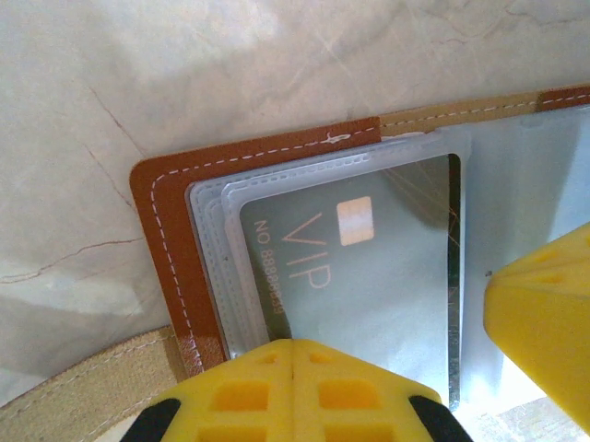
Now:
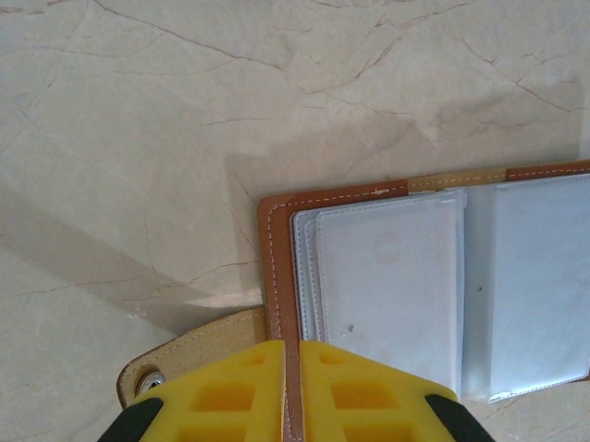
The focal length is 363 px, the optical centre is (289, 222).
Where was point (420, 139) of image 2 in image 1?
[412, 38]
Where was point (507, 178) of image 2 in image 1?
[539, 106]
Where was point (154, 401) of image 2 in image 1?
on the gripper
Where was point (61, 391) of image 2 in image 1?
out of view
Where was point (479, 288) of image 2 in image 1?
[489, 273]
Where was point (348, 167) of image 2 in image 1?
[293, 82]
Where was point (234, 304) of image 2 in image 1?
[119, 302]
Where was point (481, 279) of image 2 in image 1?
[492, 255]
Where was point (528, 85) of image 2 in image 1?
out of view
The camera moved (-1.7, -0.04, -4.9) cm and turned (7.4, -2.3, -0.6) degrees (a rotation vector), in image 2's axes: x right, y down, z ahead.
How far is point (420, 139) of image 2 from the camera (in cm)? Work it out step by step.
In image 1: (412, 38)
Lens distortion: small
Corrected for the turn = (412, 38) rotated by (-7.4, 2.3, 0.6) degrees = (423, 93)
Parallax in y = 93 - 139 = -46 px
Pixels from centre = 93 - 222 = -129 px
Depth = (focal length * move down - pixels from centre * move ahead) / parallax = (363 * (-0.04) - (-129) * (-4.9)) / (-46) = (-14.52 - 632.1) / (-46) = -646.62 / (-46) = 14.1 cm
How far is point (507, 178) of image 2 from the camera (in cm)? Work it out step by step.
In image 1: (539, 106)
Lens distortion: small
Corrected for the turn = (539, 106) rotated by (-7.4, 2.3, 0.6) degrees = (554, 156)
Parallax in x = 554 - 507 = 47 px
Pixels from centre = 554 - 289 = 265 px
Depth = (focal length * move right - pixels from centre * move ahead) / parallax = (363 * (-1.7) - 265 * (-4.9)) / 47 = (-617.1 - (-1298.5)) / 47 = 681.4 / 47 = 14.5 cm
